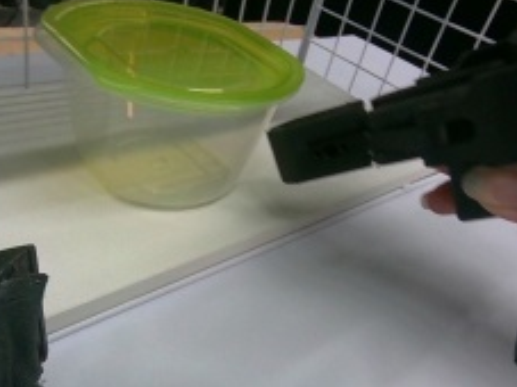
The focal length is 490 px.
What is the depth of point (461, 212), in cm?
18.2
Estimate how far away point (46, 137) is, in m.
0.241
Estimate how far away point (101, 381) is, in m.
0.167
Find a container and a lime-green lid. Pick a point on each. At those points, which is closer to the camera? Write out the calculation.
Container: pixel (151, 160), depth ≈ 19.8 cm
Lime-green lid: pixel (165, 53), depth ≈ 23.1 cm
Depths: 19.8 < 23.1
Answer: container
